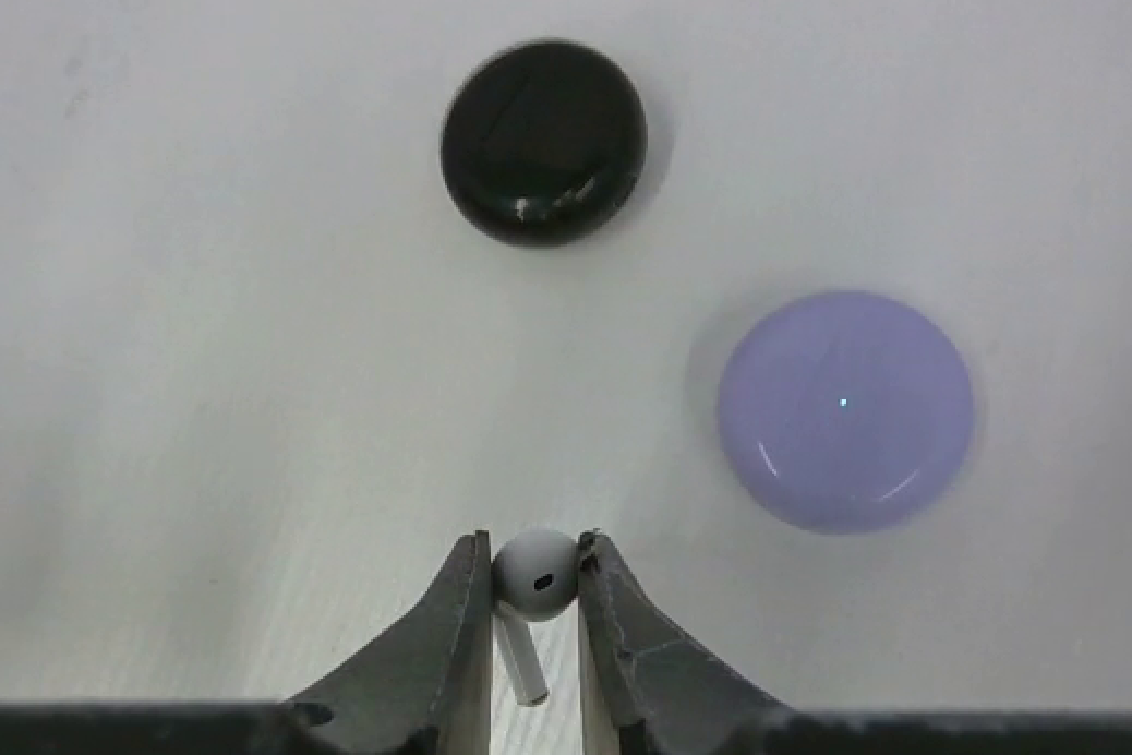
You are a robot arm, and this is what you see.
**Is the breadth of the black disc at 544,140 smaller than 7.4 cm? Answer in JSON.**
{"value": true}

**Which one is less deep in the scene, the white earbud or the black disc at 544,140? Answer in JSON.**
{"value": "white earbud"}

**How far is the lilac disc at 845,411 from where the picture was taken, in cm? Answer in JSON.**
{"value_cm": 16.1}

**the lilac disc at 845,411, width
Measure in cm. Answer in JSON.**
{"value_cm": 4.7}

**How far is the black disc at 544,140 away from the white earbud at 533,574, in cm? Answer in JSON.**
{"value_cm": 10.8}

